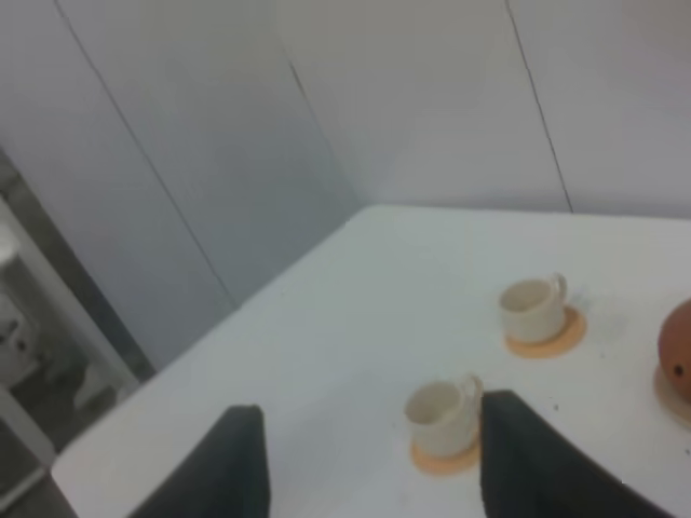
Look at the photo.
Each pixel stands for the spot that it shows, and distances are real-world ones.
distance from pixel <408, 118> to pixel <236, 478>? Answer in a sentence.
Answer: Between pixel <408, 118> and pixel <236, 478>, the distance is 865 mm.
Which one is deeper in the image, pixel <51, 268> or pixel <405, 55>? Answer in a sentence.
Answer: For pixel <405, 55> versus pixel <51, 268>, the deeper object is pixel <51, 268>.
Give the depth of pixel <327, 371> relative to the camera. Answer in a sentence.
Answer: From the lens, pixel <327, 371> is about 717 mm away.
